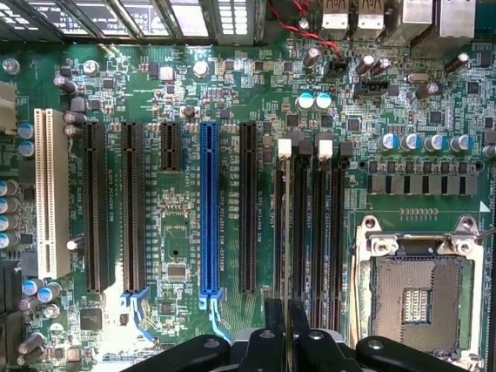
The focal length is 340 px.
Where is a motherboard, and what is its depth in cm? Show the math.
Pixel: (201, 183)
Endpoints: (17, 224), (493, 209)
Apparent span = √((493 - 17)² + (224 - 209)²) = 476 px
Real span ≈ 26.3 cm
Depth = focal length · real span / apparent span = 340 · 26.3 / 476 = 18.8 cm
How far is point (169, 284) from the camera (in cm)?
18.9
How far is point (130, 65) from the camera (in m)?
0.182
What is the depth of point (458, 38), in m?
0.158
